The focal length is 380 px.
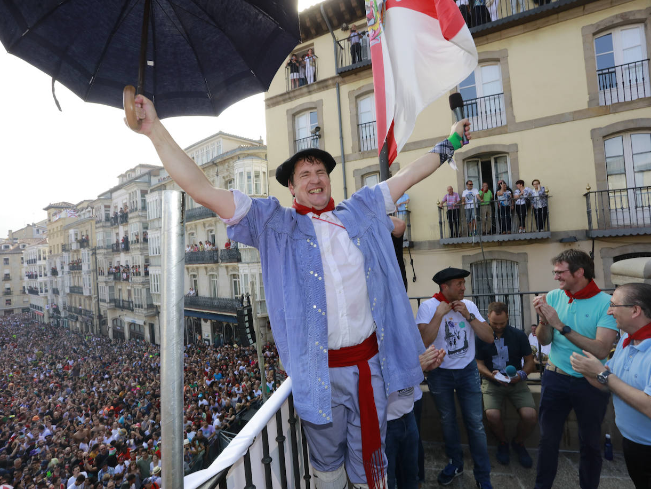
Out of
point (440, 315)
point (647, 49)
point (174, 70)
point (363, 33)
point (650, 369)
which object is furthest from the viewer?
point (363, 33)

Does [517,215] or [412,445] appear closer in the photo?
[412,445]

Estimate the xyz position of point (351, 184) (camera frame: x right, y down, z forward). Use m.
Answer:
(1.00, -2.25, 14.18)

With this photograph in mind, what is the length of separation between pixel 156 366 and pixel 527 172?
23155 millimetres

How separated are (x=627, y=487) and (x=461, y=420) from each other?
137 centimetres

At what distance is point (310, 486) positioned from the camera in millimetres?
2220

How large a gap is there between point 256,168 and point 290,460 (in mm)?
24304

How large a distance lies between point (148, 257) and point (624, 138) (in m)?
38.4

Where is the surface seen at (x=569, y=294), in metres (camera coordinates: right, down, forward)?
(2.02, 0.41, 3.07)

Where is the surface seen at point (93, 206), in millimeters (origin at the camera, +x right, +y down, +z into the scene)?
(-27940, -4607, 45991)

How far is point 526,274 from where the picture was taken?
11.1 m

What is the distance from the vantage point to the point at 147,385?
18.0 metres

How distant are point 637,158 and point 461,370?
10.7 meters

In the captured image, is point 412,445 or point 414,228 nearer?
point 412,445

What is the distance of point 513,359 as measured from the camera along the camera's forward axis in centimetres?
416

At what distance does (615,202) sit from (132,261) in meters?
41.0

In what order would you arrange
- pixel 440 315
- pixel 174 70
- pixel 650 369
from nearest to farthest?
pixel 174 70, pixel 650 369, pixel 440 315

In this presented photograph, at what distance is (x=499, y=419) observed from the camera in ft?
11.9

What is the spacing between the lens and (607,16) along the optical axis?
10.3 metres

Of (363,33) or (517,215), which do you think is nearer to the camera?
(517,215)

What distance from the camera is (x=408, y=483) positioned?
2403mm

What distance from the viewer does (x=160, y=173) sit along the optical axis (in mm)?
39555

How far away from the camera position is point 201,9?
61.4 inches
